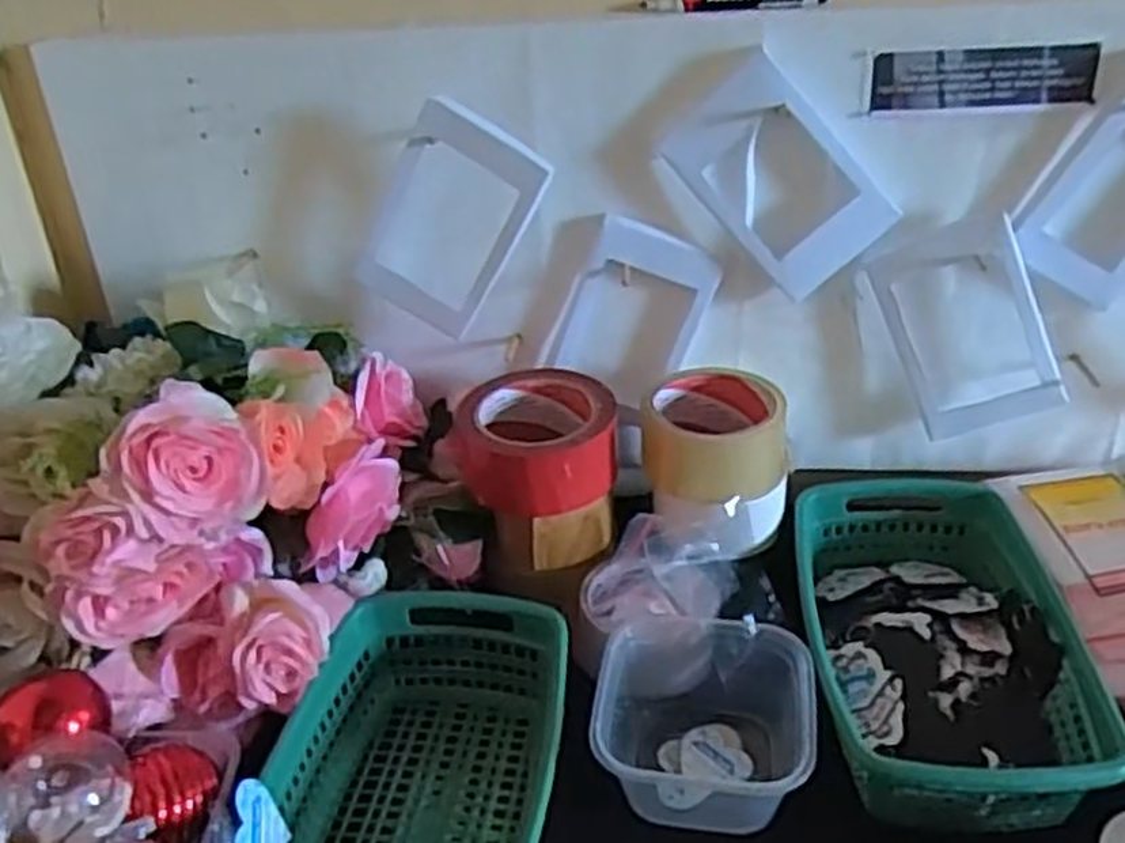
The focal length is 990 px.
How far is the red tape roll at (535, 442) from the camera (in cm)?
65.8
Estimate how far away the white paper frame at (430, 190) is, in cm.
63.9
